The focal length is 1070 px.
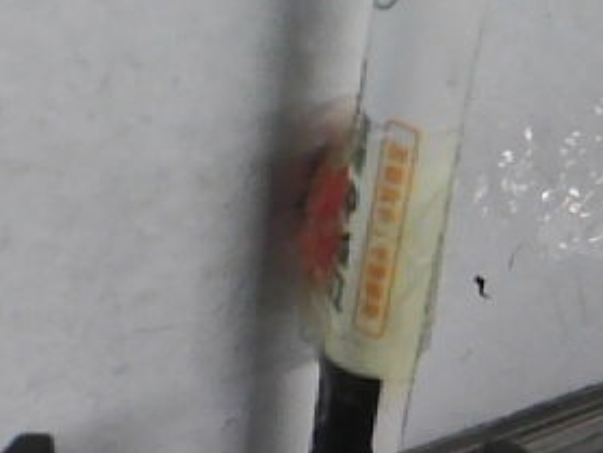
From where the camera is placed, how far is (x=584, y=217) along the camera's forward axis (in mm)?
225

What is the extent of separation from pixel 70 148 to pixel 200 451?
65 mm

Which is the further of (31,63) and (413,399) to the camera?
(413,399)

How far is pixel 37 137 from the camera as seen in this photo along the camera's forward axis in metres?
0.136

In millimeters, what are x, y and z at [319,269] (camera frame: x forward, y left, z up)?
(165, -3, -7)

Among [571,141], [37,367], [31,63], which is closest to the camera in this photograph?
[31,63]

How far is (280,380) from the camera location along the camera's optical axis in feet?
0.613

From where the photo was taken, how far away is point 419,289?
159 mm

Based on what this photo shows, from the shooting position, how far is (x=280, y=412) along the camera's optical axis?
7.49 inches

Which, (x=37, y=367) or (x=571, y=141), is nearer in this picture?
(x=37, y=367)

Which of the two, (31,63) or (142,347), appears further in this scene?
(142,347)

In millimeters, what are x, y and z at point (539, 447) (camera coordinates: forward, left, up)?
(250, -55, -51)

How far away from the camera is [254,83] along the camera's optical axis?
0.155 m

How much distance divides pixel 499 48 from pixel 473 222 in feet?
0.113

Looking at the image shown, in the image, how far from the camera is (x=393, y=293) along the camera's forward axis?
0.156m

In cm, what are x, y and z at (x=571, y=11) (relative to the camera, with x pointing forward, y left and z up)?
(19.2, -4.8, 3.8)

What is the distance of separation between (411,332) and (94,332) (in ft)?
0.155

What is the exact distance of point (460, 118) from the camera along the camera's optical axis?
0.484 ft

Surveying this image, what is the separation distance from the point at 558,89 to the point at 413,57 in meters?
0.070

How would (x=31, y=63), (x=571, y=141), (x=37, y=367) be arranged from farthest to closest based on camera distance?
(x=571, y=141), (x=37, y=367), (x=31, y=63)

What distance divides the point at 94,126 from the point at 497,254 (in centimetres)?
9.8

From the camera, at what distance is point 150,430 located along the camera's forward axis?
172 mm

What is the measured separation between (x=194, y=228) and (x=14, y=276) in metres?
0.029
